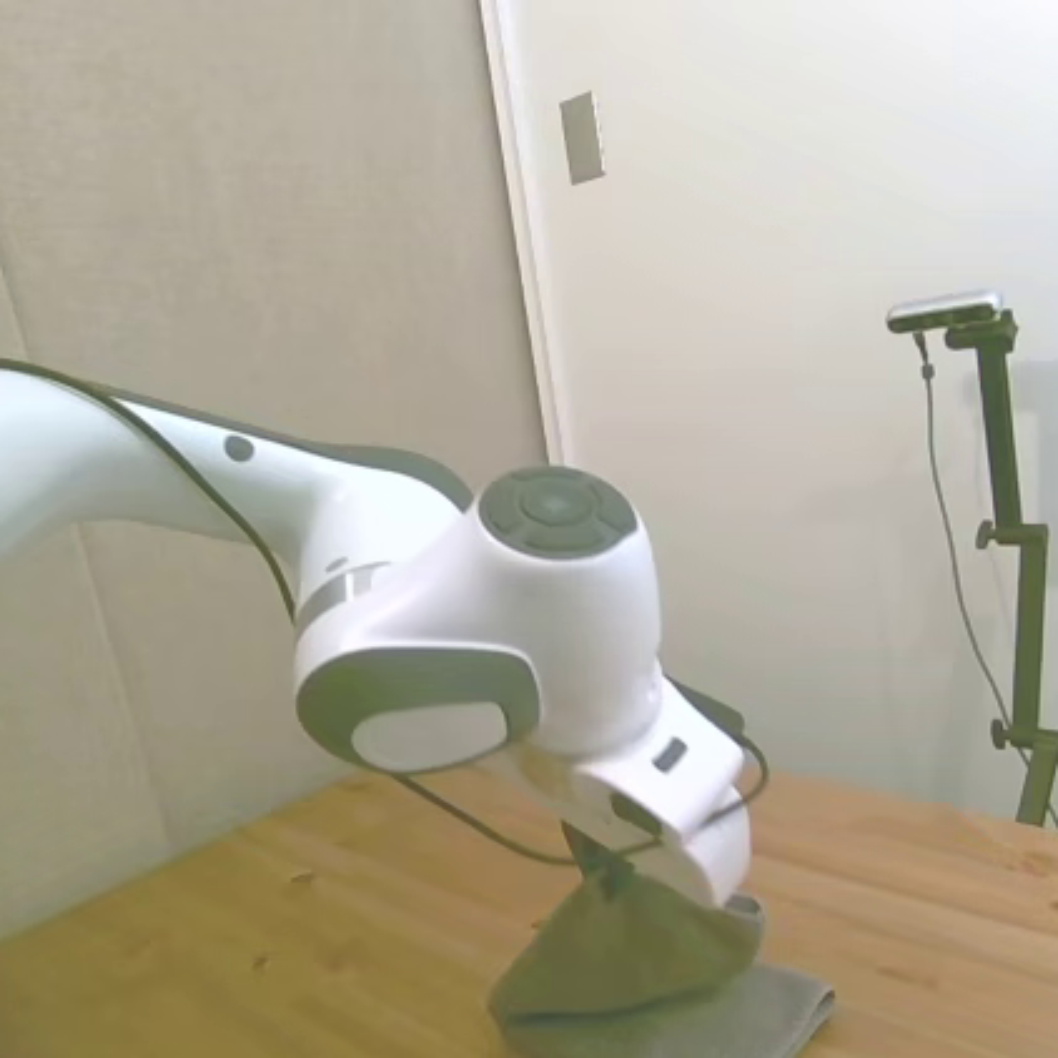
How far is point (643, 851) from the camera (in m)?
0.571
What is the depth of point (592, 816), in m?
0.583
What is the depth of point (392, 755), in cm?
45.4
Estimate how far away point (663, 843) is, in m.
0.554
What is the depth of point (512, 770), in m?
0.614
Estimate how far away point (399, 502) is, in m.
0.498
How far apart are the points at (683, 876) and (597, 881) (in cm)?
12.0
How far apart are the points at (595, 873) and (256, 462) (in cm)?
34.2
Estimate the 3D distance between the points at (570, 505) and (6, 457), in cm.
21.9
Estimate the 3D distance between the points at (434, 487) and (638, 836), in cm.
22.6
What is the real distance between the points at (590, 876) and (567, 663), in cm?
25.9
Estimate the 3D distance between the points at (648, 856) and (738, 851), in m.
0.056
